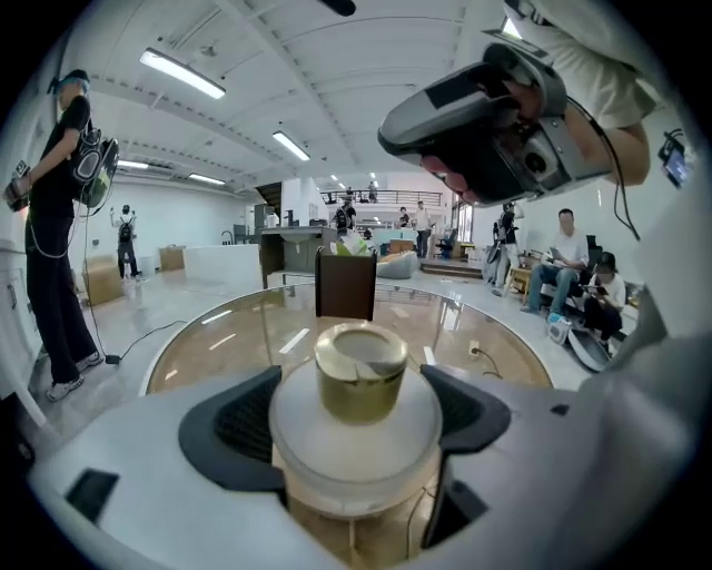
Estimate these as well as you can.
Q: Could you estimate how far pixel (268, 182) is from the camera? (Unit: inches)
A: roughly 194.4 in
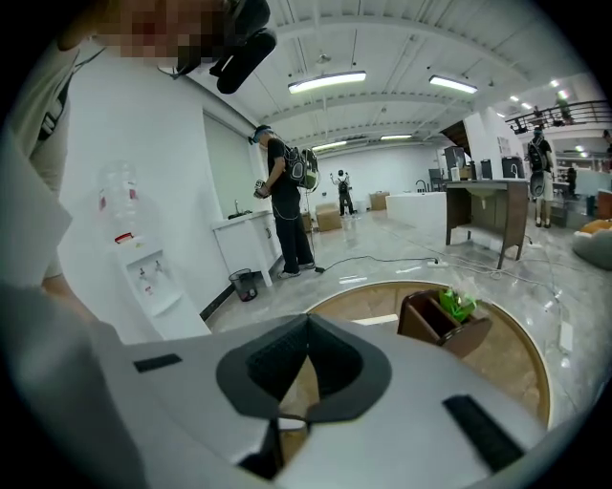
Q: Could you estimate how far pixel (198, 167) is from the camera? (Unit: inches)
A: roughly 51.7 in
